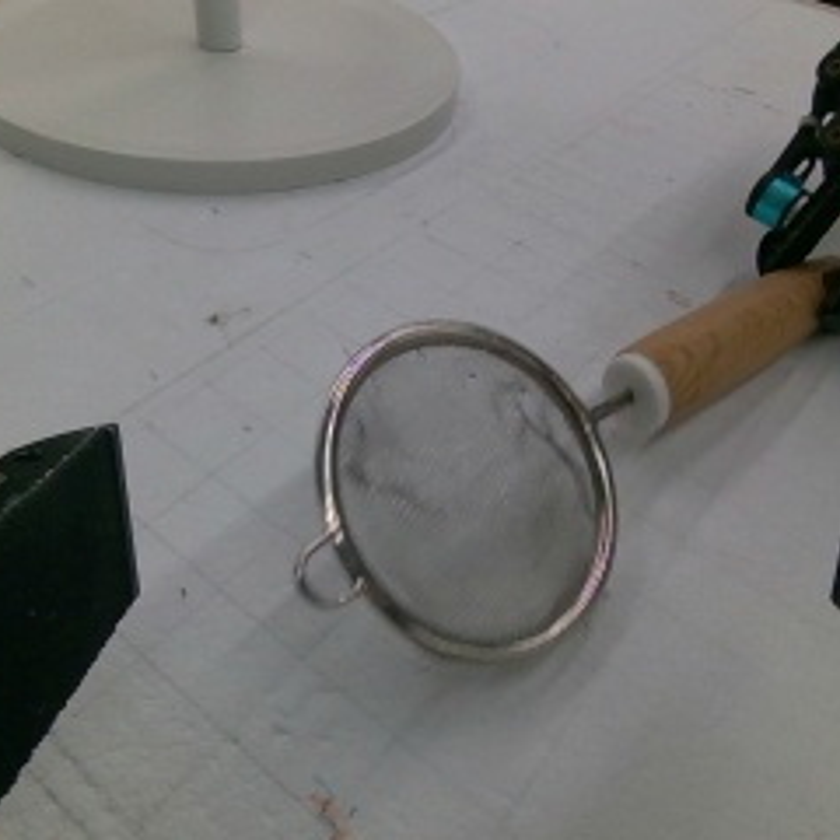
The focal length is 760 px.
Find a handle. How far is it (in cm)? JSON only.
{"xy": [684, 365], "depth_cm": 19.4}
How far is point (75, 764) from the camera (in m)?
0.132
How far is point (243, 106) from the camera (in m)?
0.292
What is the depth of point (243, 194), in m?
0.269
